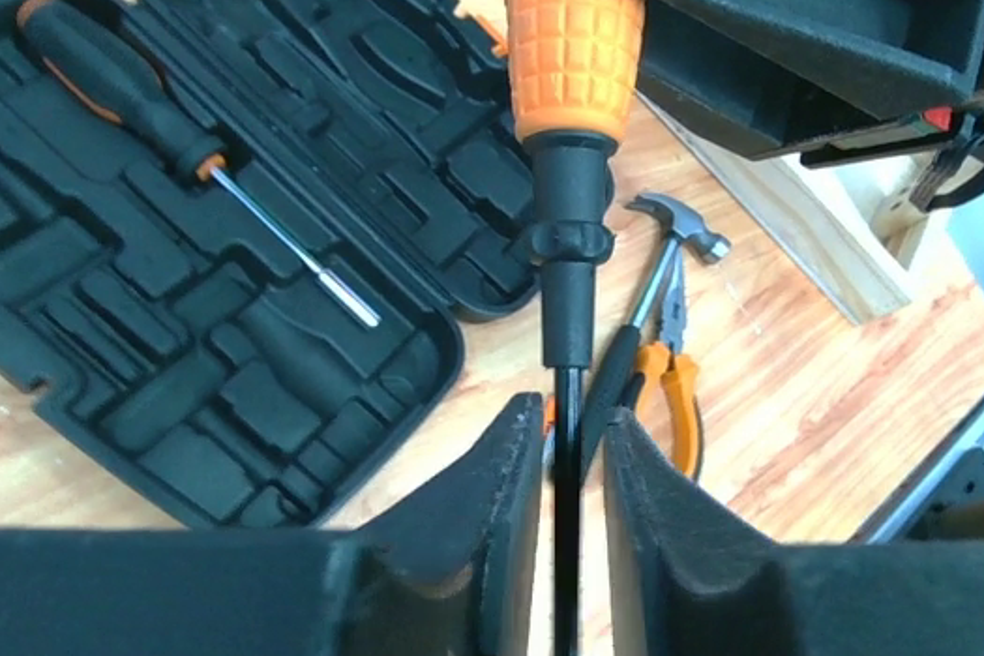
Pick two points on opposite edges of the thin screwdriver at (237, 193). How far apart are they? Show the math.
True size ≈ 19.9 cm
Edges: (27, 0), (378, 322)
Apparent size = √((378 − 27)² + (322 − 0)²) = 476 px
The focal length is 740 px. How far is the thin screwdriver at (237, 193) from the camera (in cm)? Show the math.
Distance = focal length × true size ÷ apparent size = 740 × 19.9 ÷ 476 = 30.9 cm
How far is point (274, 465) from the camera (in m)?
0.305
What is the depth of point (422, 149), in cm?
40.3
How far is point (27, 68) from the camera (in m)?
0.314
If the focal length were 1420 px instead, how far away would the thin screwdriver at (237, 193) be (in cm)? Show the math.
Distance = focal length × true size ÷ apparent size = 1420 × 19.9 ÷ 476 = 59.4 cm
